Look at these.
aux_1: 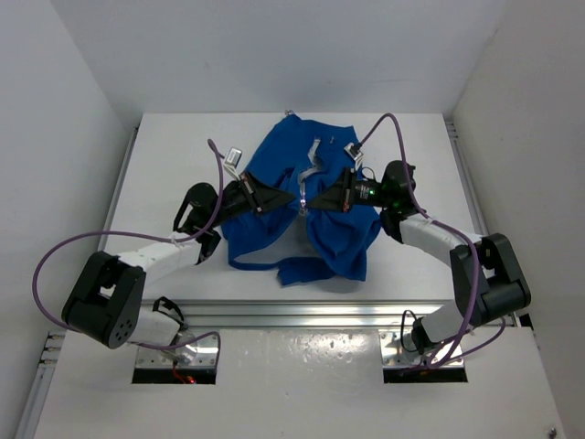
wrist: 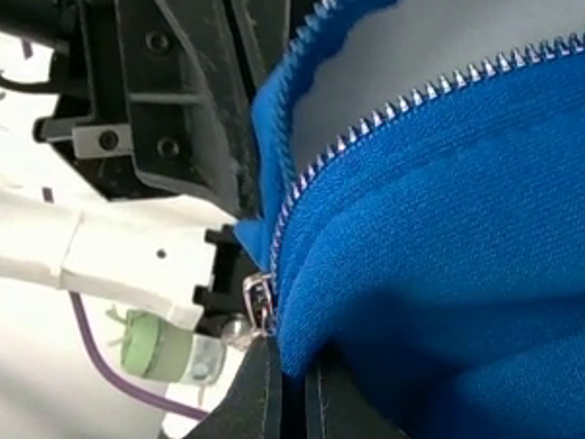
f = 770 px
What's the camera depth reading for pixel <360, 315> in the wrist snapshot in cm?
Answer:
12.4 centimeters
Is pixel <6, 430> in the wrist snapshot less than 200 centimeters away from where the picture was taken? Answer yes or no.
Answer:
yes
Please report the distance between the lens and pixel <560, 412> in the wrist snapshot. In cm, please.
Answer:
13.3 centimeters
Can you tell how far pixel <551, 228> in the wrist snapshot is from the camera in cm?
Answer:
11.4 centimeters
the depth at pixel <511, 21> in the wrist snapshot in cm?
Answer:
12.3 centimeters
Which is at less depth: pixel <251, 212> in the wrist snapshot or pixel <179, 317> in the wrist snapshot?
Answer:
pixel <251, 212> in the wrist snapshot
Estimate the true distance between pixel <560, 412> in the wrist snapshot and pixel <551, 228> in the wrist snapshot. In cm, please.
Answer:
3.9 centimeters
